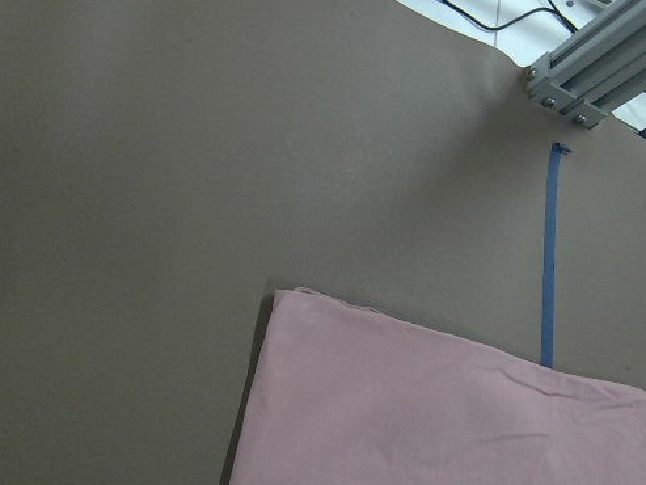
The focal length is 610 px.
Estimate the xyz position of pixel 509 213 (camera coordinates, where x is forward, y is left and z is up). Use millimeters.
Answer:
(425, -131, 21)

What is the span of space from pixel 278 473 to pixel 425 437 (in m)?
0.088

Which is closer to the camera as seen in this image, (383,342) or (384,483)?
(384,483)

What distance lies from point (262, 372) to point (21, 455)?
11.2 centimetres

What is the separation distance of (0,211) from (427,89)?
28.3 centimetres

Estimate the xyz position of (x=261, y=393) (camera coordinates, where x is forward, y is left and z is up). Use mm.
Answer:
(311, 31, -76)

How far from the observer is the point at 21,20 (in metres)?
0.323

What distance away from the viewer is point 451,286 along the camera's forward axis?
1.255ft

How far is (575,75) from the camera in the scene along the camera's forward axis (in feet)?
1.450

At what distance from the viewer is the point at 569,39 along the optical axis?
0.438 m

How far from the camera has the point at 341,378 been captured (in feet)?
1.084

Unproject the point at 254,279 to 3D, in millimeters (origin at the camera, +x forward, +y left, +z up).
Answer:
(330, 37, -20)

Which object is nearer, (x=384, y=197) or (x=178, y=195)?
(x=178, y=195)

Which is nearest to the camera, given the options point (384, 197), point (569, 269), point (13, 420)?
point (13, 420)

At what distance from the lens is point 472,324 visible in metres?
0.380

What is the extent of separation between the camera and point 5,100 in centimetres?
30.6

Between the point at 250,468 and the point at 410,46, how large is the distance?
30.5 cm

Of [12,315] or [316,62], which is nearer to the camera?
[12,315]

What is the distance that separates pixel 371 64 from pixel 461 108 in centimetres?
7.5

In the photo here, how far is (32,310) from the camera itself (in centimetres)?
28.0

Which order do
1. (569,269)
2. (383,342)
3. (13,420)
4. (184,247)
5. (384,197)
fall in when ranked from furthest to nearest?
(569,269) > (384,197) > (383,342) > (184,247) > (13,420)

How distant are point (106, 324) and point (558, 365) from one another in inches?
11.06

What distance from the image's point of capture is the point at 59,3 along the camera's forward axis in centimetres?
33.5
